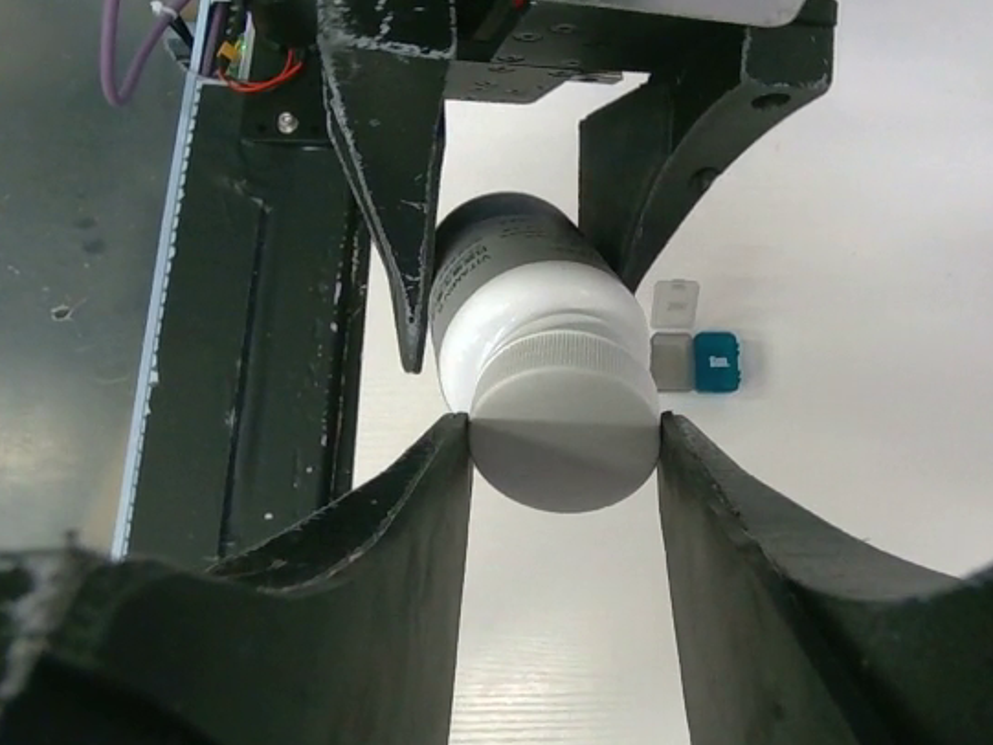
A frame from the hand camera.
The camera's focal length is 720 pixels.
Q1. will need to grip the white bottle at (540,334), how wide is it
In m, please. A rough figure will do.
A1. It's about 0.05 m across.

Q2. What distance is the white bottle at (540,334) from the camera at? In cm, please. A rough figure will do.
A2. I'd say 15 cm.

